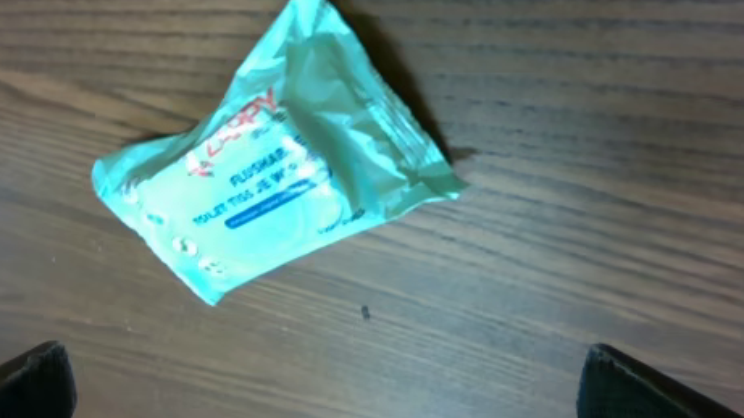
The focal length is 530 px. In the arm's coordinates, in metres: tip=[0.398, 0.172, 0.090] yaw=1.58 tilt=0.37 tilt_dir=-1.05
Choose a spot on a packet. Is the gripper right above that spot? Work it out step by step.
Packet: pixel (312, 160)
Spot straight below the gripper: (415, 140)
Offset right in the picture ~ -0.027 m
Offset up in the picture ~ -0.001 m
Picture right, in the arm's axes = (cos(yaw), sin(yaw)) = (cos(1.58), sin(1.58)) = (-0.009, 1.000)
Picture up, in the arm's axes = (-sin(yaw), cos(yaw)) = (-1.000, -0.009)
Move = offset right * picture right + offset up * picture up = -0.027 * (-0.009, 1.000) + (-0.001) * (-1.000, -0.009) = (0.001, -0.027) m
Target = tip + move = (0.398, 0.172) + (0.001, -0.027) = (0.399, 0.145) m
Distance to move = sqrt(0.001**2 + (-0.027)**2) = 0.027 m
Lined up (within 0.02 m)? 0.027 >= 0.02, so no
